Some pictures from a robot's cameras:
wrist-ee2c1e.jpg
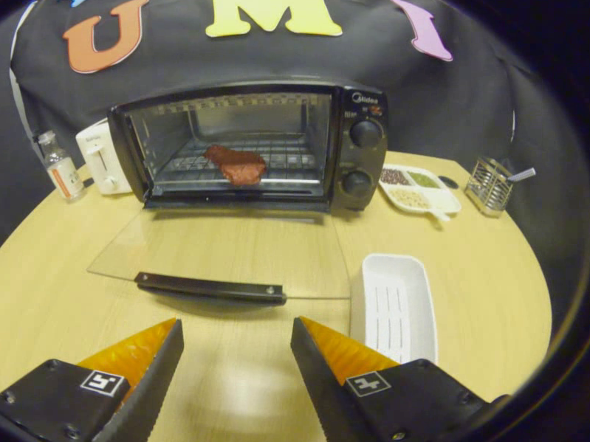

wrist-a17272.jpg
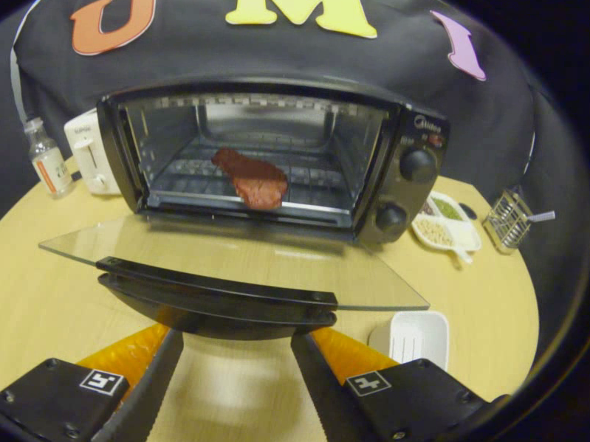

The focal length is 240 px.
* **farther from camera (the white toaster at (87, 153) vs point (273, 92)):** white toaster at (87, 153)
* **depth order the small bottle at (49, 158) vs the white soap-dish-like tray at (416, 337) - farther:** small bottle
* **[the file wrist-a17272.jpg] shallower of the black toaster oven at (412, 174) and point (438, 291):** black toaster oven at (412, 174)
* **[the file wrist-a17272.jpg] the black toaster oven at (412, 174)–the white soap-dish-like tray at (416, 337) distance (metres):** 0.181
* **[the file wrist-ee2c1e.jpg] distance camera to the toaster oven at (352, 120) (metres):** 0.239
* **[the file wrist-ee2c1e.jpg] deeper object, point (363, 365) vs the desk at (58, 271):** desk at (58, 271)
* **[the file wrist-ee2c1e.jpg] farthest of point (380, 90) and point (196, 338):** point (380, 90)
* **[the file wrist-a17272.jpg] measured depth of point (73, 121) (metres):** 0.219
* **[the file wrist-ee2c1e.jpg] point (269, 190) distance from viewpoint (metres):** 0.329
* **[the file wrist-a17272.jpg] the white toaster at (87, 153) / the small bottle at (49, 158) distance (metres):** 0.135
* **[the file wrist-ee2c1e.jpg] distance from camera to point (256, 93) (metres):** 0.221
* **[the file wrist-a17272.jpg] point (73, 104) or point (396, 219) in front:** point (396, 219)
